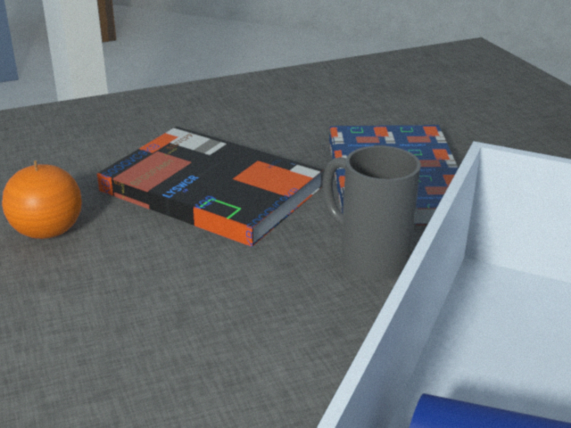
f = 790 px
The distance from the camera to the mug at (375, 209) comes out to 69 cm.
The vector from the mug at (375, 209) to the book at (212, 184) has a length of 21 cm.
In camera coordinates, pixel (198, 180) has a depth of 84 cm.
